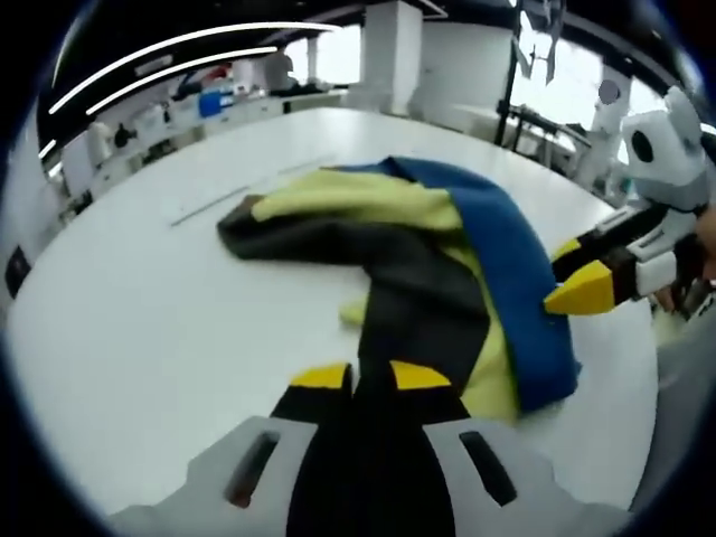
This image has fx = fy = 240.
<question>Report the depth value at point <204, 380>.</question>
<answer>It's roughly 10.5 centimeters from the lens.</answer>
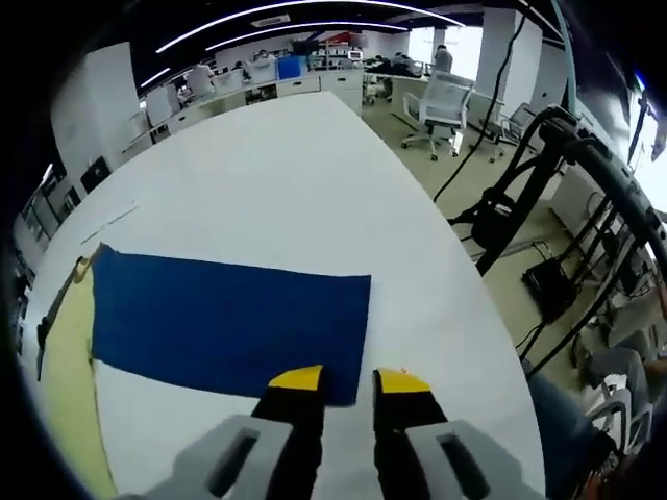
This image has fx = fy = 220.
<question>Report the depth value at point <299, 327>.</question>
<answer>It's roughly 13.5 centimeters from the lens.</answer>
